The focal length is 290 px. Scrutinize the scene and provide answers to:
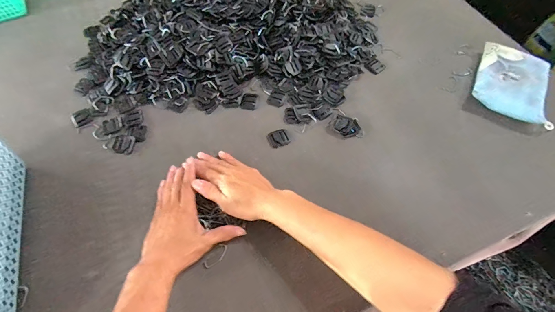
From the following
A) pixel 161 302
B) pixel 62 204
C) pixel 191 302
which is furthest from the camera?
pixel 62 204

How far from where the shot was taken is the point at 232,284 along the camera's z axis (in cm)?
38.3

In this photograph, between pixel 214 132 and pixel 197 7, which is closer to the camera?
pixel 214 132

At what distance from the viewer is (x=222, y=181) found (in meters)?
0.401

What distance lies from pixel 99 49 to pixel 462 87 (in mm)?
700

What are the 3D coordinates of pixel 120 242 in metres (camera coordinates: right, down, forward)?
(-0.219, 0.121, 0.410)

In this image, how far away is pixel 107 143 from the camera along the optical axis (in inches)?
18.96

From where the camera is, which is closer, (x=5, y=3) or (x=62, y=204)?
(x=62, y=204)

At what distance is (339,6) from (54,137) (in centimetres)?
60.6

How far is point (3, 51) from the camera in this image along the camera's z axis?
582 mm

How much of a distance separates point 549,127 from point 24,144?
0.859 metres

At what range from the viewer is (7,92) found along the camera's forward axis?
1.729 ft

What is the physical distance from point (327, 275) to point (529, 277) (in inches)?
20.83

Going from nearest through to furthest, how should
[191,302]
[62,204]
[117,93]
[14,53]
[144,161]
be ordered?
[191,302] < [62,204] < [144,161] < [117,93] < [14,53]

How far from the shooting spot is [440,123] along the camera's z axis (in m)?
0.519

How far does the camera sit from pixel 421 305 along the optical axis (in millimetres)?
277

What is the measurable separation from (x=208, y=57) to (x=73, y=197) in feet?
1.046

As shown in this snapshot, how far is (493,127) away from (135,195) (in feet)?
1.980

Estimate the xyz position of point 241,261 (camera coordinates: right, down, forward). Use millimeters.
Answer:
(-48, 142, 394)

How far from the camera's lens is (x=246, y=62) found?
1.808 feet

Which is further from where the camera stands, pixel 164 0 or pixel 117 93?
pixel 164 0

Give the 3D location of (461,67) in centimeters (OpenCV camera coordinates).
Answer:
(36.6, -17.6, 58.4)

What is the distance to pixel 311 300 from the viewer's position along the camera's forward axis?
1.214ft
